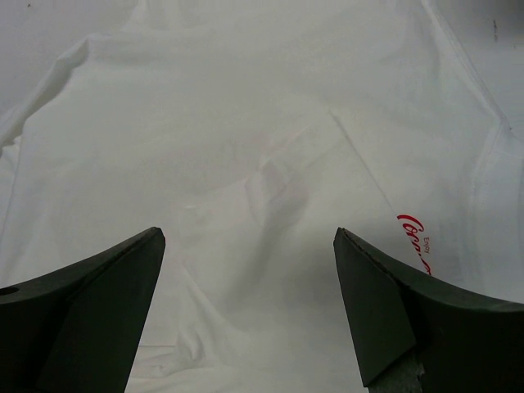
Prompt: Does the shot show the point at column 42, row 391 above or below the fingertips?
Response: below

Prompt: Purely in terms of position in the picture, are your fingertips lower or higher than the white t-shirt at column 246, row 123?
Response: lower

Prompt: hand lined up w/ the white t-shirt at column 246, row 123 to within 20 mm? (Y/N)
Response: N

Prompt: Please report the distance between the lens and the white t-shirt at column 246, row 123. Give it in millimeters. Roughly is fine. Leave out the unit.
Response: 277

